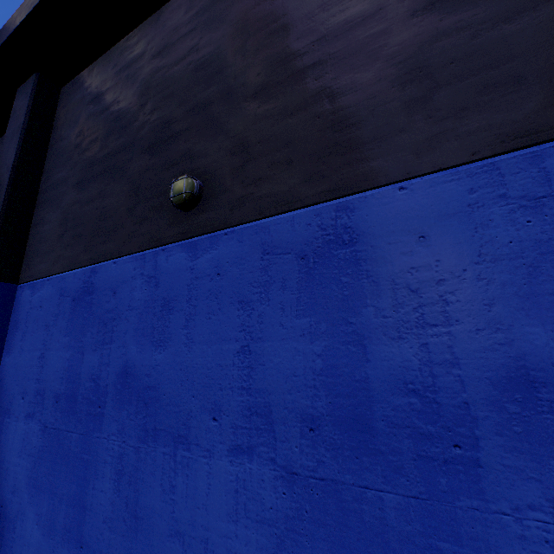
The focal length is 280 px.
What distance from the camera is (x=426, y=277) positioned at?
7.16 feet

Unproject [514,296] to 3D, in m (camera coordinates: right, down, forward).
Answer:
(1.64, 0.13, 1.91)

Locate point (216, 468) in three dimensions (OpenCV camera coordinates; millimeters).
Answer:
(-578, 1843, 2662)

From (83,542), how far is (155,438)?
5.27 feet

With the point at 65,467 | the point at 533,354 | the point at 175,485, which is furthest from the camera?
the point at 65,467

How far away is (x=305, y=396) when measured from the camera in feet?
7.93

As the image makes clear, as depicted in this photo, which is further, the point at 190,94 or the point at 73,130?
the point at 73,130

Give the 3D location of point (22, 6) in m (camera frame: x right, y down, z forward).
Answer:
(-5.27, -5.59, 5.72)

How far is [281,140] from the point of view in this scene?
318 cm

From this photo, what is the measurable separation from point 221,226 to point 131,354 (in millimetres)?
2028

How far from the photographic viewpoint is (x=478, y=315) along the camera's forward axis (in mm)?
1978

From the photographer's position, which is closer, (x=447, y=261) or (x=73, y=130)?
(x=447, y=261)

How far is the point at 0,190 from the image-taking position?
5.80m

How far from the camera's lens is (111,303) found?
4008 mm

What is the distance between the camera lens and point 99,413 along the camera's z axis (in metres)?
3.61

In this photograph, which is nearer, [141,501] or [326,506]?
[326,506]

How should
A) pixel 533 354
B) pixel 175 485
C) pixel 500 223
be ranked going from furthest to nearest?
pixel 175 485 → pixel 500 223 → pixel 533 354

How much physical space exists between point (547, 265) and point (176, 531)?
12.8 feet

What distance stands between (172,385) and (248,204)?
7.34ft

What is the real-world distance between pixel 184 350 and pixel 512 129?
11.9ft

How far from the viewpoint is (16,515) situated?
13.0ft

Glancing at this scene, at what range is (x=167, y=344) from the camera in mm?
3314

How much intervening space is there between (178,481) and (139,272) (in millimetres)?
2557
